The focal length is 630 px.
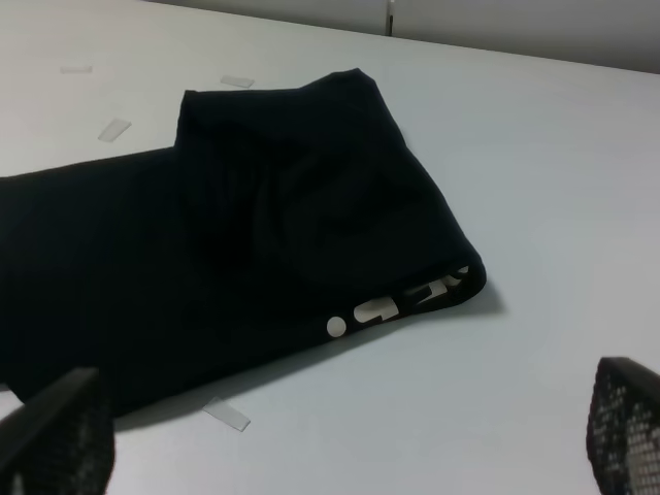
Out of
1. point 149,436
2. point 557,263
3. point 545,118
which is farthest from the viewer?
point 545,118

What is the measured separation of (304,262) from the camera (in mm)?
443

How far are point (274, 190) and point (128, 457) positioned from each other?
20.5 centimetres

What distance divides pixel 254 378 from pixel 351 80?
0.264m

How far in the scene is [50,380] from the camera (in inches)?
15.91

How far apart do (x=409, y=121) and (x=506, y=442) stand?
0.315 m

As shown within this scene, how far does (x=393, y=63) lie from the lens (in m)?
0.653

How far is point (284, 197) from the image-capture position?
1.521 ft

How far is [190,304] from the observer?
16.99 inches

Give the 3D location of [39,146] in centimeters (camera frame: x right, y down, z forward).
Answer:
(-25.7, -8.9, 55.7)

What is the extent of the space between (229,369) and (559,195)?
0.311m

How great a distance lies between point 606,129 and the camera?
1.935ft

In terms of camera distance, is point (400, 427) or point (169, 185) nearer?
point (400, 427)

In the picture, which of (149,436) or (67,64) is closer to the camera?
(149,436)

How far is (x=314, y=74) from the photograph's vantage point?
0.637 metres

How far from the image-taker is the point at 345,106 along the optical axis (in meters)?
0.506

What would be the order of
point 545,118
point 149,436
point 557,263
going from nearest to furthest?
1. point 149,436
2. point 557,263
3. point 545,118

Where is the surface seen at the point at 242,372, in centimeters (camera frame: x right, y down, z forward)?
(-5.9, 8.3, 41.8)

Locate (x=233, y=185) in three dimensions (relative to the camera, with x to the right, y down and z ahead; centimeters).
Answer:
(-7.3, -4.7, 46.7)

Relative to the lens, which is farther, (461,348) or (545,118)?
(545,118)

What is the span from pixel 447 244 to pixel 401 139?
0.107m

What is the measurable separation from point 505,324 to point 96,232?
30.3 cm

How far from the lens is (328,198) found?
46.5 centimetres
